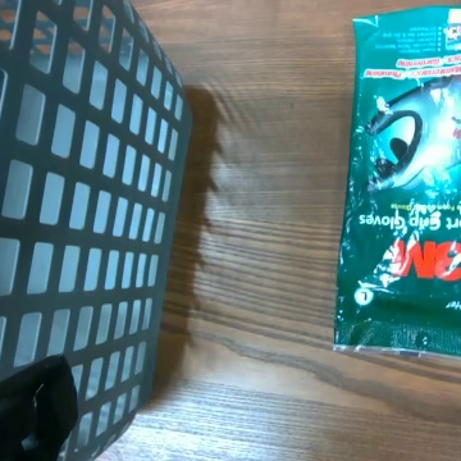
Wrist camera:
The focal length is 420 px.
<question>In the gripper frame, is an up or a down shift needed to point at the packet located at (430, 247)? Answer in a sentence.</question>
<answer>Go down.</answer>
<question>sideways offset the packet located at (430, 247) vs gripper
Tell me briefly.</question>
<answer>About 124 mm right, I think.</answer>
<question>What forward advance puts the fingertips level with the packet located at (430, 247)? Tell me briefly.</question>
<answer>222 mm.</answer>
